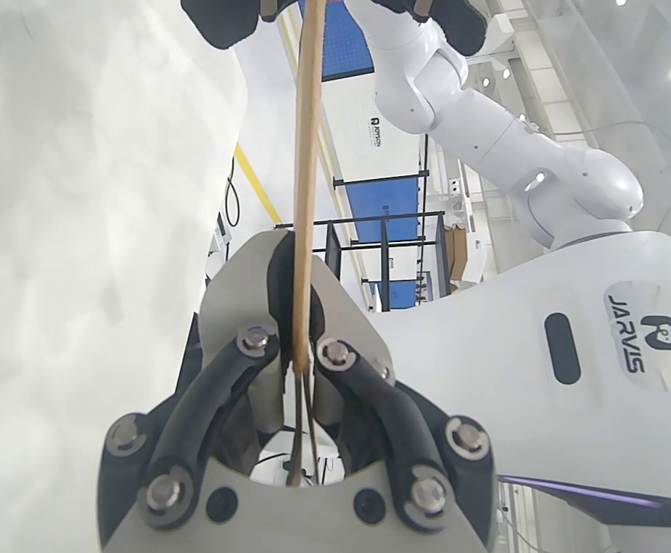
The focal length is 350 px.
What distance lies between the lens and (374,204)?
4.227 meters

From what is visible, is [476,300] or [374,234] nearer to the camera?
[476,300]

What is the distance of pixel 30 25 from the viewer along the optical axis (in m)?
0.203

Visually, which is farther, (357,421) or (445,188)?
(445,188)

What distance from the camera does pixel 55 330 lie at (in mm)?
230

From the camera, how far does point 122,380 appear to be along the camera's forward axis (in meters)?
0.298

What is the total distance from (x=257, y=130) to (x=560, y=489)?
2200 millimetres

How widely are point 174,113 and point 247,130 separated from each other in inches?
68.69

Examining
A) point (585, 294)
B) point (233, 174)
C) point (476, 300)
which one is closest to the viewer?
point (585, 294)

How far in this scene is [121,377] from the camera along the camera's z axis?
29.7 centimetres

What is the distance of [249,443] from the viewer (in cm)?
8.9

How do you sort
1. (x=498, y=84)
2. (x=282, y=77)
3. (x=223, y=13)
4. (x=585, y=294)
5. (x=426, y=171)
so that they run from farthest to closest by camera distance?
1. (x=498, y=84)
2. (x=426, y=171)
3. (x=282, y=77)
4. (x=585, y=294)
5. (x=223, y=13)

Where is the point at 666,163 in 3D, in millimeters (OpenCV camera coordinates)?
(3429, -1165, 3643)

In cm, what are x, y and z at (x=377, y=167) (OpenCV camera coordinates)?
(47.6, -124.1, 394.5)

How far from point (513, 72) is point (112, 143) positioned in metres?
6.283

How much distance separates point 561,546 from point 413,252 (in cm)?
364.9

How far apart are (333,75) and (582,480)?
3562mm

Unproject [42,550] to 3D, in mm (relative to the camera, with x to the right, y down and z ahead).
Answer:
(-199, 190, 209)

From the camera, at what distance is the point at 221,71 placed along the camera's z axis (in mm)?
507

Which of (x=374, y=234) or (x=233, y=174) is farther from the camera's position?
(x=374, y=234)

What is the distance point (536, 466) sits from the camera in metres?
0.351

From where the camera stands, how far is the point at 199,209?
1.440 feet

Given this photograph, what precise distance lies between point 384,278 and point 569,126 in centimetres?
421.7
